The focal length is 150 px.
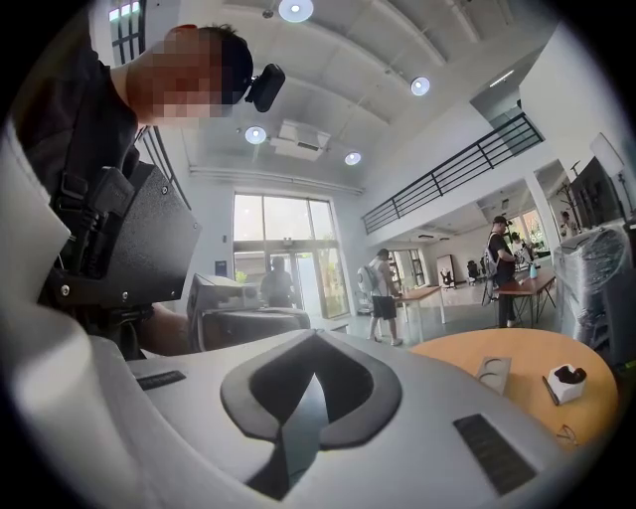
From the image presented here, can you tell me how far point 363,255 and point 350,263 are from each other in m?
0.750

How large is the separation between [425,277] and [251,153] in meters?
8.997

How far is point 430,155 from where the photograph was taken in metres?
3.479

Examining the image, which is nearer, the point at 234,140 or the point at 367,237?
the point at 234,140

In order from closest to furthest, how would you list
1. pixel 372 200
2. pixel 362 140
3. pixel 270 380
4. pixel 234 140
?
pixel 270 380 < pixel 234 140 < pixel 362 140 < pixel 372 200

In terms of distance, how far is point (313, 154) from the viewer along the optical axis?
452.0 cm

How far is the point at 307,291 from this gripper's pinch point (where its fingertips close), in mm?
4978

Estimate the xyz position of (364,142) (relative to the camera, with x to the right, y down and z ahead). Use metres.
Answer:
(1.748, -4.110, 4.793)

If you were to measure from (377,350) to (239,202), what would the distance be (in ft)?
18.016

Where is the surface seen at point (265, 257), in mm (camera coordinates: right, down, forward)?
(-1634, 202, 4558)

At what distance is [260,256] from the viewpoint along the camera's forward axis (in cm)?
450.5

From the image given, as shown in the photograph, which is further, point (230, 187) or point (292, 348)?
point (230, 187)

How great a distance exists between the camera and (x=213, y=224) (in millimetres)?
3829

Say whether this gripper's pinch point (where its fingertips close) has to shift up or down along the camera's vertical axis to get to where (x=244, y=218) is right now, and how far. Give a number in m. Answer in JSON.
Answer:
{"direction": "up", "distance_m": 1.139}

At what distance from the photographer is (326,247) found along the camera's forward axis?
5.606 metres

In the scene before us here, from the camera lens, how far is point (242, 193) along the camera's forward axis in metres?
4.663

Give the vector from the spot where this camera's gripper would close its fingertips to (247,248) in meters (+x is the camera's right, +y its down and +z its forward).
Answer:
(-2.152, -0.161, 4.274)

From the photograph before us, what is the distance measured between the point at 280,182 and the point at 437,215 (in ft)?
17.446

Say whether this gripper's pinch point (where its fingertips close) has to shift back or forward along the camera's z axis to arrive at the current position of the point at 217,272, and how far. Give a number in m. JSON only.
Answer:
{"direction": "forward", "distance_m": 3.517}

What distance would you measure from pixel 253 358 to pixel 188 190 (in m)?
5.464

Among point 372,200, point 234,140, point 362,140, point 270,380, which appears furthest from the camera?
point 372,200

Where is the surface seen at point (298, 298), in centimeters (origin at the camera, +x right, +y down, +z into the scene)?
(-62.3, 153.0, 470.6)

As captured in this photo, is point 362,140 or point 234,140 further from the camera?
point 362,140

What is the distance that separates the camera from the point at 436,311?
3260 mm

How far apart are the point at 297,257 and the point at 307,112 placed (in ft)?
15.078

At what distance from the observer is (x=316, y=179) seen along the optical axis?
5.408 meters

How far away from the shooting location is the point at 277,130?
3777 millimetres
